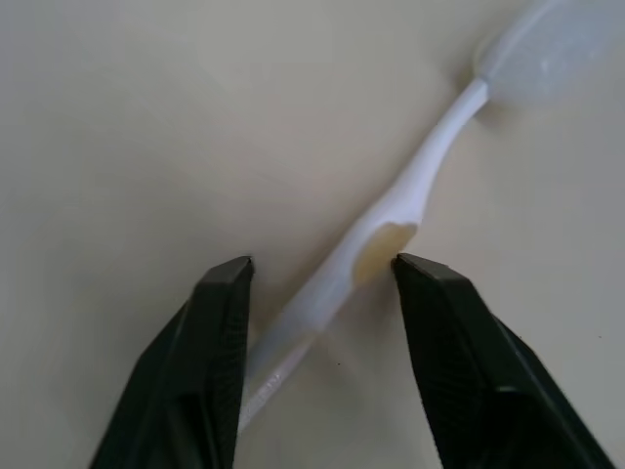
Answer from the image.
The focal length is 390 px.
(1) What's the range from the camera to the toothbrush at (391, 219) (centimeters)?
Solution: Around 9.9 centimeters.
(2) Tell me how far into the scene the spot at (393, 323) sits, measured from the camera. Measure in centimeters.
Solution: Around 9.8 centimeters.
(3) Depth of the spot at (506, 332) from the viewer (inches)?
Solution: Around 2.6 inches.
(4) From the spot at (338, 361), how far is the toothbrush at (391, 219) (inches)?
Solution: Around 1.5 inches.
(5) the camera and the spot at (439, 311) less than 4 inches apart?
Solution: Yes.
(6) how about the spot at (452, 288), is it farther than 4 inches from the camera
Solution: No.
